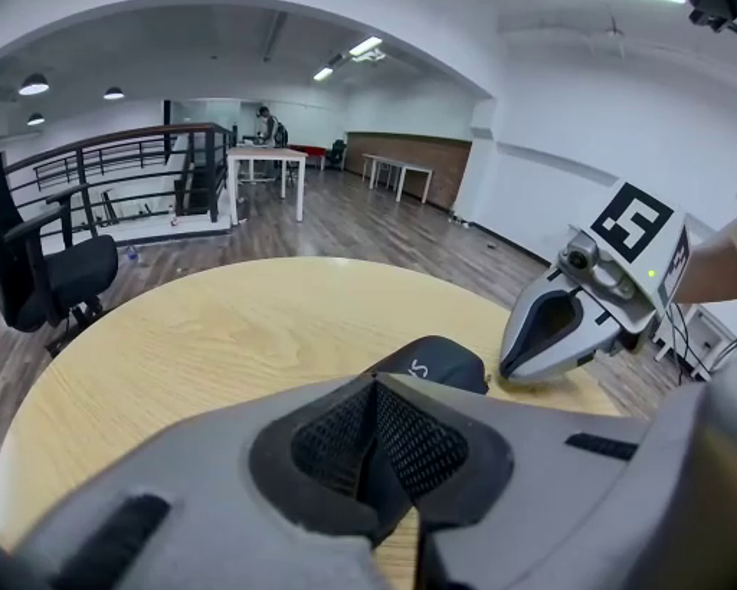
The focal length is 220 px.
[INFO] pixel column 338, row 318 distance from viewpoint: 0.2 m
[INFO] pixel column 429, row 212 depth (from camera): 3.8 m
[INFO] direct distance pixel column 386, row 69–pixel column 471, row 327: 6.3 m
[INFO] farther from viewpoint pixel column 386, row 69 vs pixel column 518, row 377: pixel column 386, row 69
